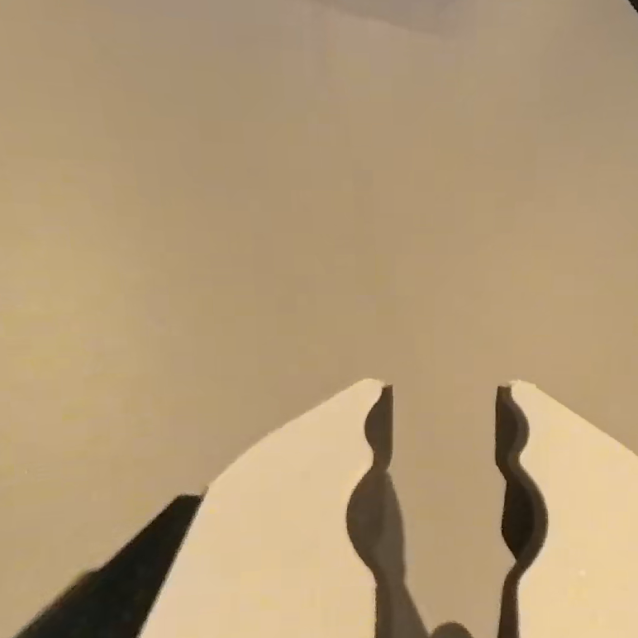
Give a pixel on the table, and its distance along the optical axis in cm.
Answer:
(11, 118), 22.2 cm

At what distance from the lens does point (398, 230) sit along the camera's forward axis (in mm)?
252

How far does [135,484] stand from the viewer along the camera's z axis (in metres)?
0.162

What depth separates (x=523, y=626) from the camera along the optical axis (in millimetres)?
66

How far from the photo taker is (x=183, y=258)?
0.688 ft

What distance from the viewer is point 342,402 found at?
112 mm

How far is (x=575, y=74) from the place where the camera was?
0.393m
